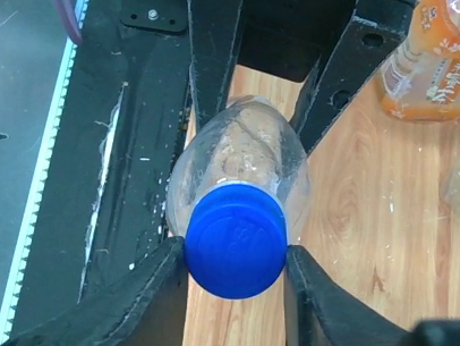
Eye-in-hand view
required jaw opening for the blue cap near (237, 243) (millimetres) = 29
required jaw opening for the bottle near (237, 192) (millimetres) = 52
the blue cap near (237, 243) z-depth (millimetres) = 136
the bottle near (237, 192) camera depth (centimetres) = 14.4
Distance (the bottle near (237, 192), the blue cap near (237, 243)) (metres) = 0.016
